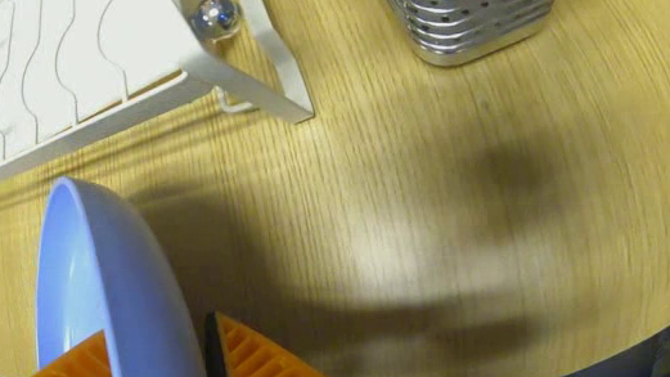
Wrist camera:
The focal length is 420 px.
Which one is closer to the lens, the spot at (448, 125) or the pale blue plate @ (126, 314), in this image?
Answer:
pale blue plate @ (126, 314)
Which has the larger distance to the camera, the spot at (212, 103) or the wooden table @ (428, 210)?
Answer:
spot at (212, 103)
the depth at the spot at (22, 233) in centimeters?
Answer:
24.0
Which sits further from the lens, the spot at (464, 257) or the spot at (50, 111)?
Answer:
spot at (50, 111)
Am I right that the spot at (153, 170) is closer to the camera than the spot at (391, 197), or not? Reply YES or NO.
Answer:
NO
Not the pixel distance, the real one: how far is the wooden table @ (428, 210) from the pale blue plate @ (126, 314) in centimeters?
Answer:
12.7
